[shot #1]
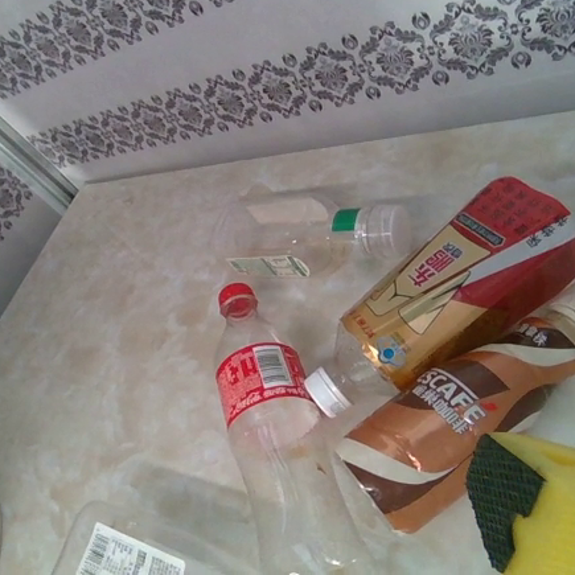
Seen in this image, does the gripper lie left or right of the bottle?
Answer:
Left
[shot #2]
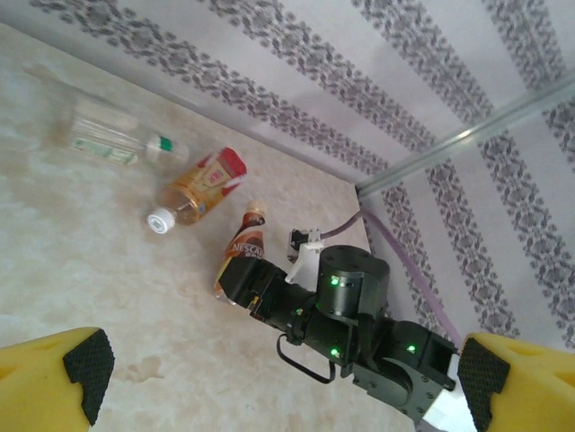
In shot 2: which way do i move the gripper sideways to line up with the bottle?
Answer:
Left
